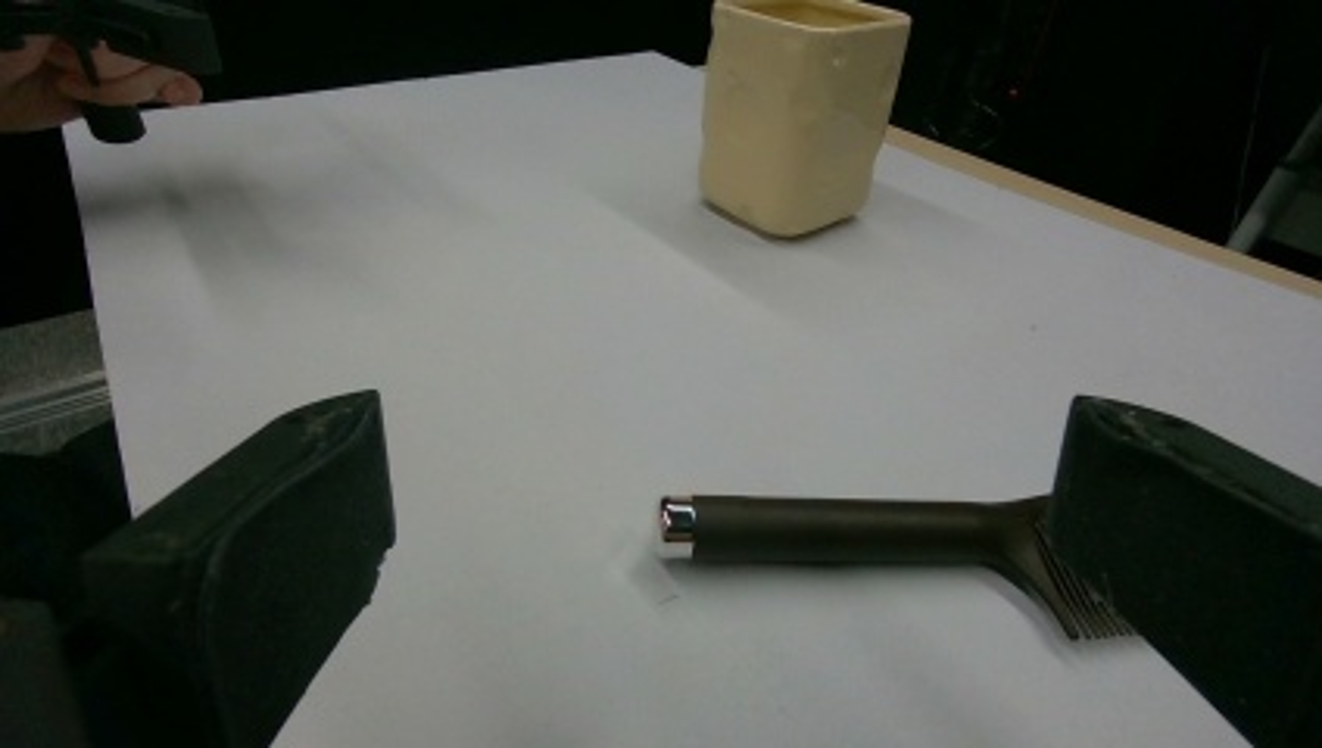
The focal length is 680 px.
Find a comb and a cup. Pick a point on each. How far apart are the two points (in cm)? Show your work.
Comb: at (718, 528), depth ≈ 19.2 cm
Cup: at (805, 57), depth ≈ 31.0 cm
Difference in the image plane ≈ 19.6 cm
Depth difference = 31.0 - 19.2 = 11.8 cm
Distance = √(difference in the image plane² + depth difference²) = √(19.6² + 11.8²) = 22.9 cm
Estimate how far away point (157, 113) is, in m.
0.494
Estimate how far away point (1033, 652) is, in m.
0.187
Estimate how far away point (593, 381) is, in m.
0.273
